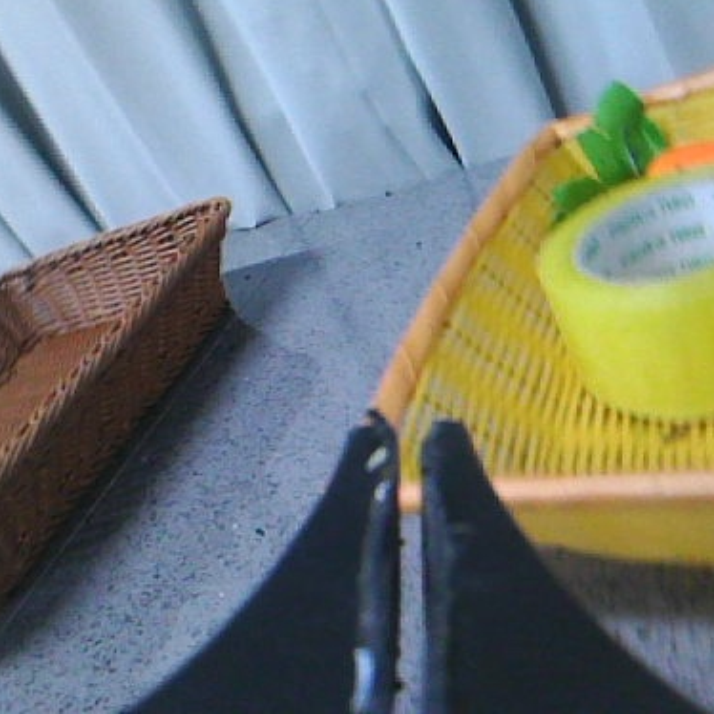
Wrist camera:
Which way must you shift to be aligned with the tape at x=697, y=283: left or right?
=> Right.
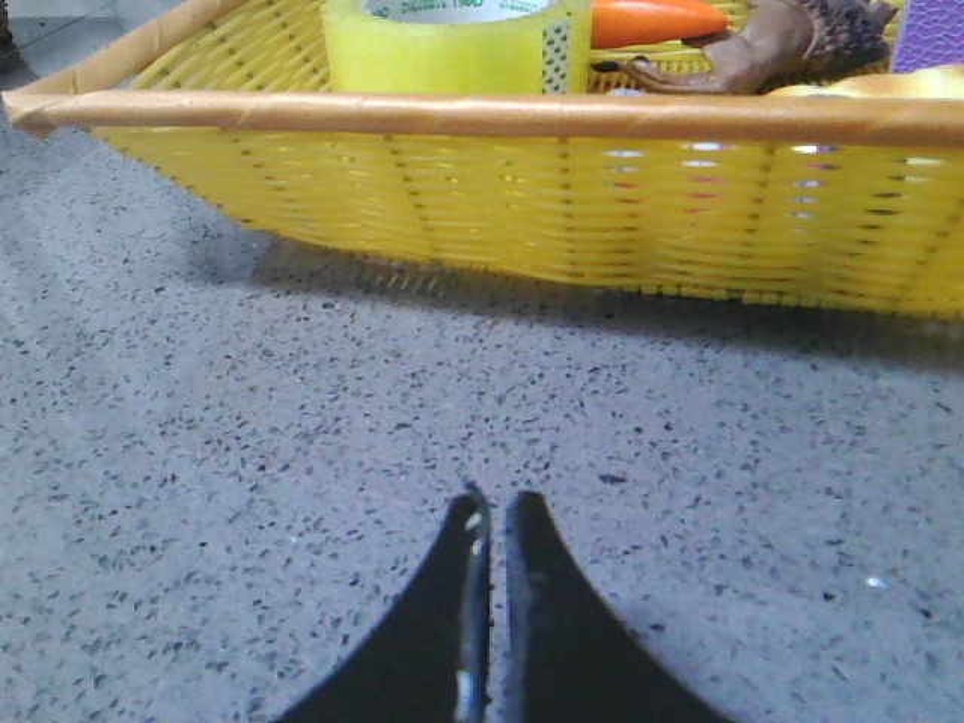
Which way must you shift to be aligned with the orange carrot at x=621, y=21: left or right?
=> Right.
